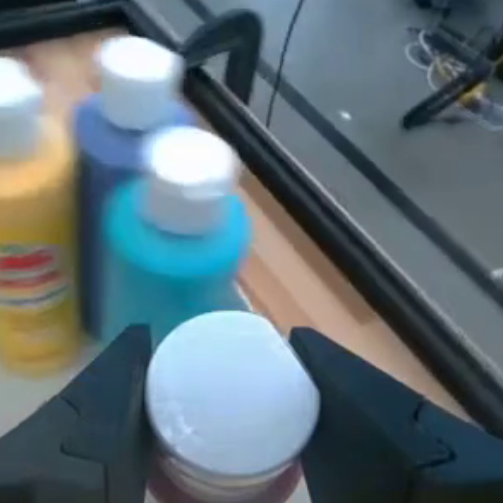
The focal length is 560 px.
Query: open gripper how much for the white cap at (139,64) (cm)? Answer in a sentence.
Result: The real width of the white cap at (139,64) is roughly 2.9 cm.
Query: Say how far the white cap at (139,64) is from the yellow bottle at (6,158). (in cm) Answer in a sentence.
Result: The direct distance between the white cap at (139,64) and the yellow bottle at (6,158) works out to 5.9 cm.
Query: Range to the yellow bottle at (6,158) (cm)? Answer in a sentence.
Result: Relative to the camera, the yellow bottle at (6,158) sits at a depth of 19.4 cm.
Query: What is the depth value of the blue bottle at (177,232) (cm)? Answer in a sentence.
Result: Looking through the camera, the blue bottle at (177,232) is about 17.9 cm away.
